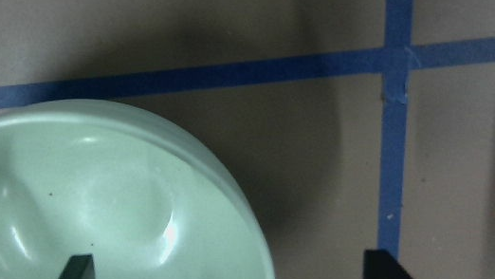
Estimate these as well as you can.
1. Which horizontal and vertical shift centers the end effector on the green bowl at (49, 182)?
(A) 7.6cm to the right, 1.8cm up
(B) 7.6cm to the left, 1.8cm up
(B)
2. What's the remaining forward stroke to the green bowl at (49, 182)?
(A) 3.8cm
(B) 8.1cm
(A)
